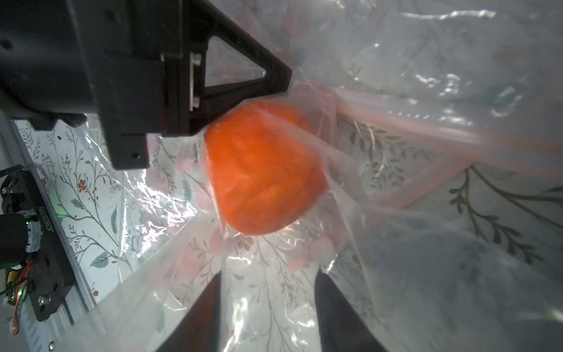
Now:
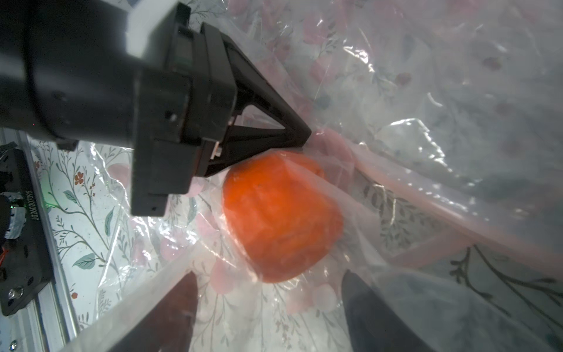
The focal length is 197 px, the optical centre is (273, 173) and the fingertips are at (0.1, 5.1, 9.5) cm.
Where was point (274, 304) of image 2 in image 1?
[276, 266]
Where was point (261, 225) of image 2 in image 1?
[238, 174]
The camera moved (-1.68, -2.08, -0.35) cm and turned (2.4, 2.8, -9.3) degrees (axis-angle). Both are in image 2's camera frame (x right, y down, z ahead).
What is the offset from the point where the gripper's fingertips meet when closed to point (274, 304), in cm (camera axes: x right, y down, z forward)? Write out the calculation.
In image 1: (276, 266)
Lens distortion: small, but non-square pixels can throw off triangulation
Depth ≈ 14.8 cm
Right of the camera ≈ 0.1 cm
Down from the camera ≈ 9.2 cm
Offset = (right, down, depth) − fingertips = (0.1, 9.2, 14.8) − (0.1, 5.1, 9.5) = (0.0, 4.1, 5.3) cm
Is that point where the fingertips would close? no
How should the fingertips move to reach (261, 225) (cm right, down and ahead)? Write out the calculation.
In image 1: (238, 174)
Lens distortion: small, but non-square pixels can throw off triangulation
Depth ≈ 10.7 cm
Right of the camera ≈ -0.6 cm
Down from the camera ≈ 2.6 cm
Offset = (right, down, depth) − fingertips = (-0.6, 2.6, 10.7) − (0.1, 5.1, 9.5) = (-0.7, -2.5, 1.2) cm
Is that point where the fingertips would close? no
